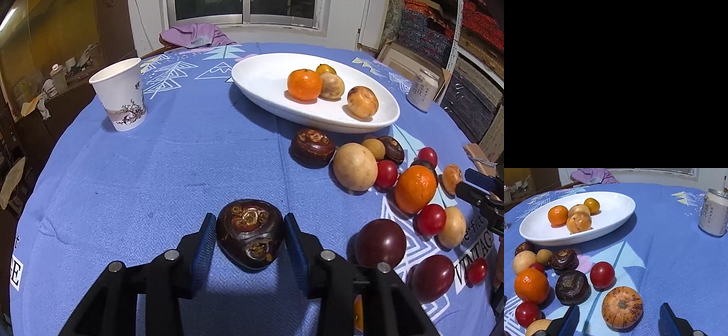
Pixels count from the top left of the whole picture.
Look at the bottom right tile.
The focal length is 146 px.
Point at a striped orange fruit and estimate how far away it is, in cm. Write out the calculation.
Location: (622, 309)
Opposite edges: (622, 285), (622, 329)
Size in pixels = 329 - 285 = 44 px
Real size ~ 4.0 cm
Distance = focal length * real size / size in pixels = 146 * 4.0 / 44 = 13.3 cm
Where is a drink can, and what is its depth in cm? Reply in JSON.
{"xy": [715, 213], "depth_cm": 22.1}
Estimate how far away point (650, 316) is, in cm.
14.4
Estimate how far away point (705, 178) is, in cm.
98.9
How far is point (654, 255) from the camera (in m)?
0.215
